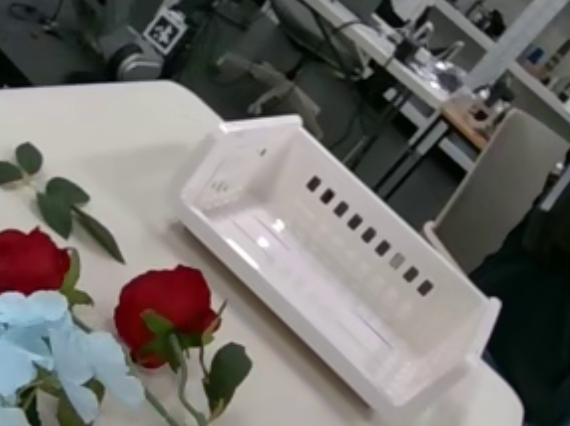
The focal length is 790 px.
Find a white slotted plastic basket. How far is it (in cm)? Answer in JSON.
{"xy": [367, 295], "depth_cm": 103.3}
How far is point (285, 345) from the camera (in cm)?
83.7
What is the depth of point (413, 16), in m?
3.714
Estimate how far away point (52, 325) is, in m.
0.474
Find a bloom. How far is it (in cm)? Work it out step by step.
Location: (184, 299)
Edges: (122, 337), (207, 285)
Size in the image = sqrt((207 - 122)^2 + (337 - 285)^2) = 100 px
Real size: about 8.5 cm
Depth = focal length * real size / size in the image = 790 * 8.5 / 100 = 67.2 cm
